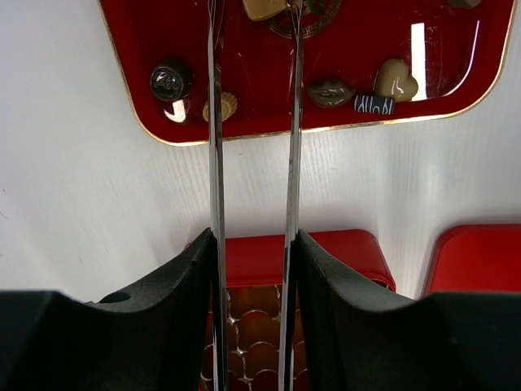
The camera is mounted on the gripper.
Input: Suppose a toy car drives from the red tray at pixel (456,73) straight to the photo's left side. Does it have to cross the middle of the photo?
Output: yes
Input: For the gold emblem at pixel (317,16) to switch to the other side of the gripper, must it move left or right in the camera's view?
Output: left
